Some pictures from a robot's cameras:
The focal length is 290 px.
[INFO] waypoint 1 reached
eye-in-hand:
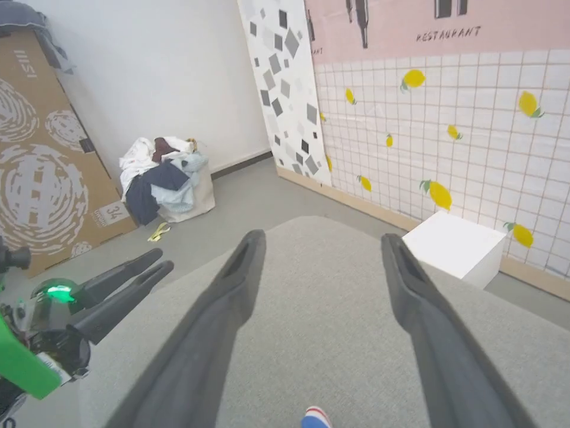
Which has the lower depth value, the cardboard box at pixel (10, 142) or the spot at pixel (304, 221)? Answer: spot at pixel (304, 221)
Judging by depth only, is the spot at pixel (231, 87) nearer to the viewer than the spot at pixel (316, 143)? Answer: No.
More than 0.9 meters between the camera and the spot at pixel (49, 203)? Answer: Yes.
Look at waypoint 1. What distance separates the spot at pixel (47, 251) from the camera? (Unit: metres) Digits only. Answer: 1.54
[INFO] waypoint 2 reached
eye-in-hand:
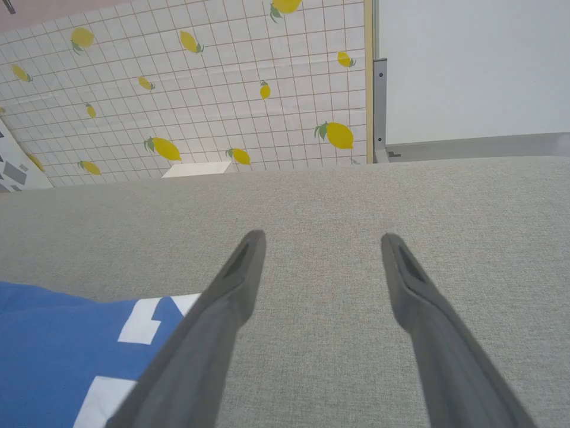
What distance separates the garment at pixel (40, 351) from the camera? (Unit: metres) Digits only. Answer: 0.20
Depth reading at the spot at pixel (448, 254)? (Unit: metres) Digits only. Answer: 0.25
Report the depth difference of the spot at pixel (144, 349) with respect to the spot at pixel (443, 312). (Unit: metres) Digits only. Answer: 0.11
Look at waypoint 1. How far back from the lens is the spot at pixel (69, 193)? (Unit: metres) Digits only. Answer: 1.51
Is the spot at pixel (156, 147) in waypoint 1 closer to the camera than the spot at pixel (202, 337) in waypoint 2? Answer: No.
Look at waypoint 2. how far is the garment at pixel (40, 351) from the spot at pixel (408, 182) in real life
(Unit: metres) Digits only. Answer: 0.38
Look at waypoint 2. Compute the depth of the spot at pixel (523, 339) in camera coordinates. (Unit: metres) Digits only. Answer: 0.18
